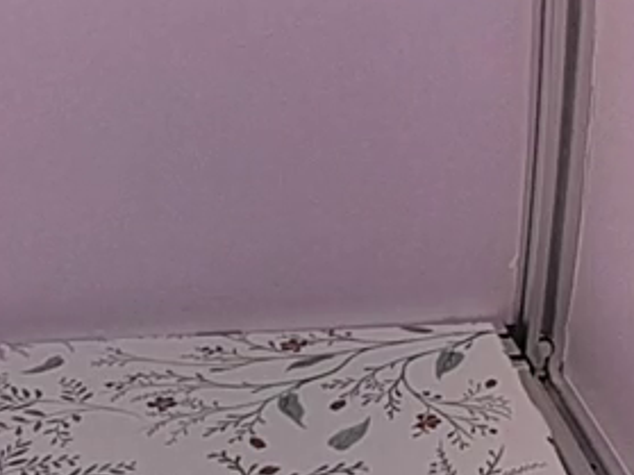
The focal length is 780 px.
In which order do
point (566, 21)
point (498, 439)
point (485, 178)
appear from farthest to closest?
point (485, 178) > point (566, 21) > point (498, 439)

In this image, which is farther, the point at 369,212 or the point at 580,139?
the point at 369,212

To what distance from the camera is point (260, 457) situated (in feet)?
1.187

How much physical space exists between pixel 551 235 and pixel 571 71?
107 millimetres

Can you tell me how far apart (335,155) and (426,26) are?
0.318ft

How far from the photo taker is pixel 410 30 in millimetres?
452

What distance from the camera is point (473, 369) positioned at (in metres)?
0.433

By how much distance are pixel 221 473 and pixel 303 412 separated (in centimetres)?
6.3

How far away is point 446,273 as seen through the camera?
1.669 feet

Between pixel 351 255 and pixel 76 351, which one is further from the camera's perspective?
pixel 351 255

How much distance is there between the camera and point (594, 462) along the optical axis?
0.373m

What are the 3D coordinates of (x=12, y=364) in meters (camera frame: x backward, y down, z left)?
(-0.451, 0.075, 0.189)

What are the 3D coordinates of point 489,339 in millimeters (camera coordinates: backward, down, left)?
(-465, 62, -106)

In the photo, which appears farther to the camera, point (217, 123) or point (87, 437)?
point (217, 123)

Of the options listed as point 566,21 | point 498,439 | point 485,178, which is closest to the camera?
point 498,439

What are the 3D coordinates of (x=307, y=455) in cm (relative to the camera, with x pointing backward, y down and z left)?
(-36.3, 10.5, 0.5)

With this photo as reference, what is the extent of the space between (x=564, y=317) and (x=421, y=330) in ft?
0.325

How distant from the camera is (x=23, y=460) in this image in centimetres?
36.0

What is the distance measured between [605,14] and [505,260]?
178 mm

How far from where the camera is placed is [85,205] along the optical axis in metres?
0.474

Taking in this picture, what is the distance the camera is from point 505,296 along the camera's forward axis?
517mm

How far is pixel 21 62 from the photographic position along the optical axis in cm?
43.9

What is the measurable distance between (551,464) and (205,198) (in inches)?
10.22
